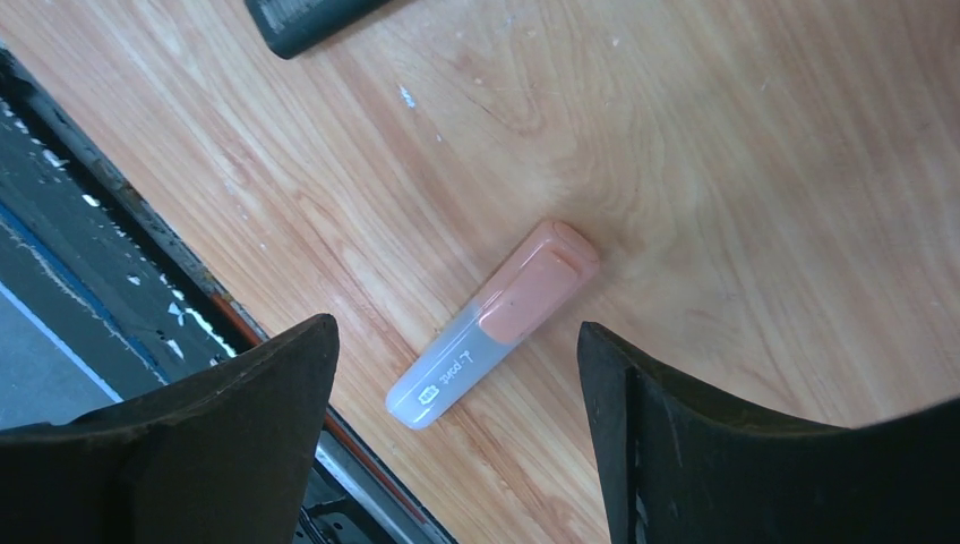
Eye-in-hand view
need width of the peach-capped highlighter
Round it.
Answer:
My estimate is 1 inch.
